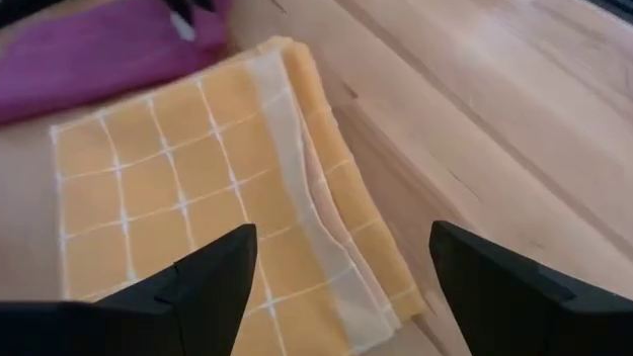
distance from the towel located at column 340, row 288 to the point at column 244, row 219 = 7.0 centimeters
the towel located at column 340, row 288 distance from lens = 17.2 centimeters
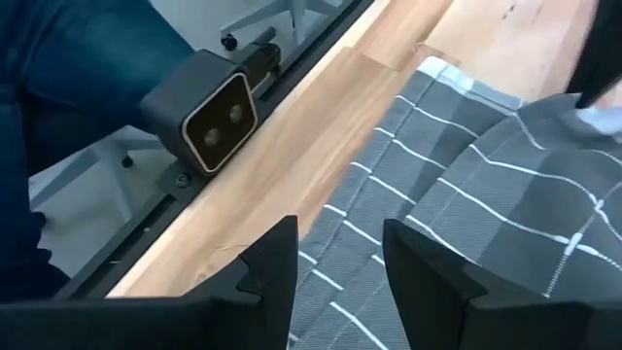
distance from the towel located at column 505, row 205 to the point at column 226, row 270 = 15.8 centimeters
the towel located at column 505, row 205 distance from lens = 16.7 centimeters
